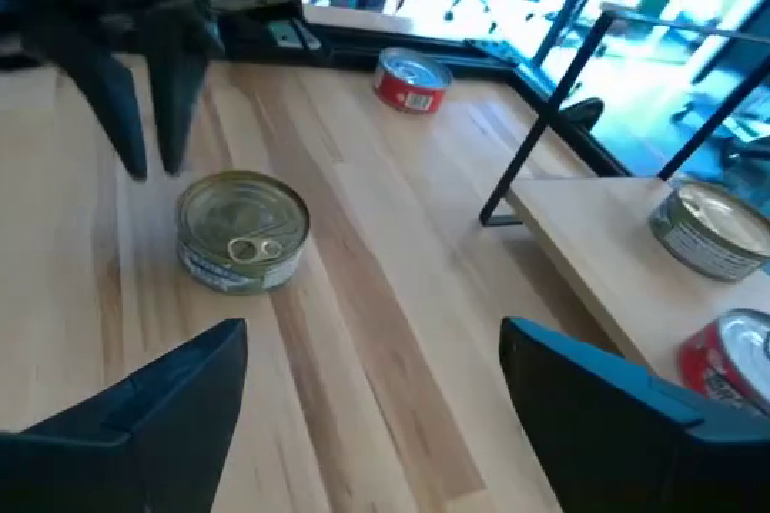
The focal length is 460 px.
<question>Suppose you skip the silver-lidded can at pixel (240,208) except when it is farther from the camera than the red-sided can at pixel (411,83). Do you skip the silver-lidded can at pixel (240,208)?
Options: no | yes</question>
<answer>yes</answer>
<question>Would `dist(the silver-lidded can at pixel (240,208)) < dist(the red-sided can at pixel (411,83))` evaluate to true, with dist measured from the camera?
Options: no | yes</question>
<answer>yes</answer>
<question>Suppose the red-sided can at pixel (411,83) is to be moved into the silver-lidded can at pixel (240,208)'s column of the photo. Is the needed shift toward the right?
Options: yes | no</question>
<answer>no</answer>
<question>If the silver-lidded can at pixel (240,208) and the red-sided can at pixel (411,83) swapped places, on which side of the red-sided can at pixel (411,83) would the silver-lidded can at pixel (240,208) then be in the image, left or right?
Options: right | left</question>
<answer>right</answer>
